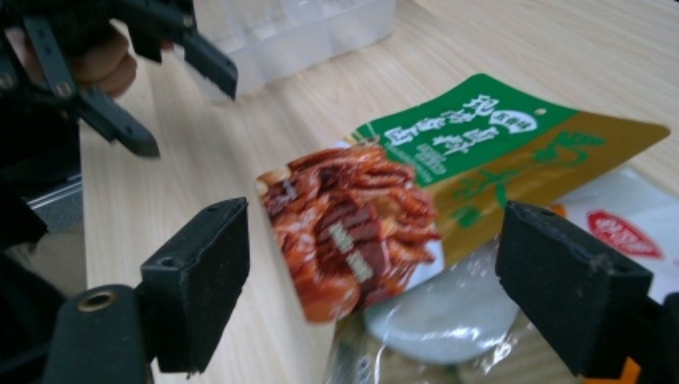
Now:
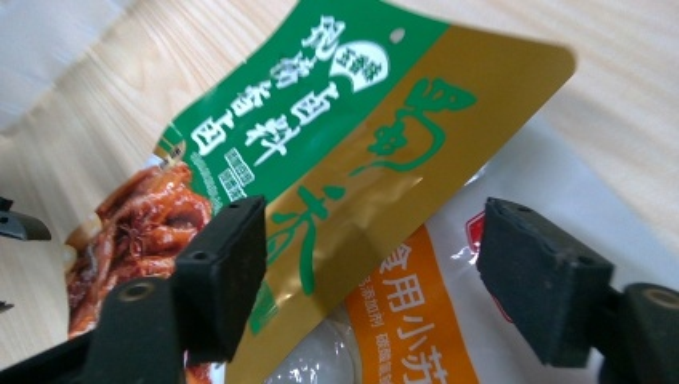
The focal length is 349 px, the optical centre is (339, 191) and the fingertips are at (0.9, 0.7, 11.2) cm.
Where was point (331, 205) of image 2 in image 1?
[507, 179]
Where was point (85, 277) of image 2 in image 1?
[281, 200]
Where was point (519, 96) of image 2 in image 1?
[632, 142]
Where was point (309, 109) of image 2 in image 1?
[478, 136]
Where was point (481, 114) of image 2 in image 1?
[610, 147]
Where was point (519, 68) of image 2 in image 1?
[631, 131]
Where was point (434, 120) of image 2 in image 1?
[579, 148]
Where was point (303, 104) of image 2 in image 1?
[472, 133]
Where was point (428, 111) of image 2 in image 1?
[573, 144]
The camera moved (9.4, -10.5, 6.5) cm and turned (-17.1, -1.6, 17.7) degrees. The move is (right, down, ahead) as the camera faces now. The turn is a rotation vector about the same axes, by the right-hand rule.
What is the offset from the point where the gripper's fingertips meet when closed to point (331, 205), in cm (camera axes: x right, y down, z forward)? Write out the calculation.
Same point in image 1: (507, 179)
Lens distortion: small
Corrected for the turn = (507, 179) rotated by (17.1, 1.6, -17.7) degrees = (504, 12)
Disparity in y = 12 - 205 = -193 px
Pixels from centre = 12 - 191 = -179 px
Depth = (focal length * move down - pixels from centre * move ahead) / disparity = (349 * (-10.5) - (-179) * 6.5) / (-193) = (-3664.5 - (-1163.5)) / (-193) = -2501 / (-193) = 13.0 cm
Right of the camera = (x - centre x) * depth / focal length = (331 - 339) * 13.0 / 349 = -0.3 cm
Down from the camera = (y - centre y) * depth / focal length = (205 - 191) * 13.0 / 349 = 0.5 cm
From the fingertips = (right, down, depth) - fingertips = (-0.3, 0.5, 13.0) - (0.9, 0.7, 11.2) = (-1.2, -0.2, 1.8) cm
Is that point where the fingertips would close? no
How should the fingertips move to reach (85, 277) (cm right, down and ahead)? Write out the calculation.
Same point in image 1: (281, 200)
Lens distortion: small
Corrected for the turn = (281, 200) rotated by (17.1, 1.6, -17.7) degrees = (279, 112)
Disparity in x = 279 - 85 = 194 px
Pixels from centre = 279 - 339 = -60 px
Depth = (focal length * move right - pixels from centre * move ahead) / disparity = (349 * 9.4 - (-60) * 6.5) / 194 = (3280.6 - (-390)) / 194 = 3670.6 / 194 = 18.9 cm
Right of the camera ~ -13.9 cm
Down from the camera ~ 4.7 cm
From the fingertips = (right, down, depth) - fingertips = (-13.9, 4.7, 18.9) - (0.9, 0.7, 11.2) = (-14.8, 4.0, 7.7) cm
Is that point where the fingertips would close? no
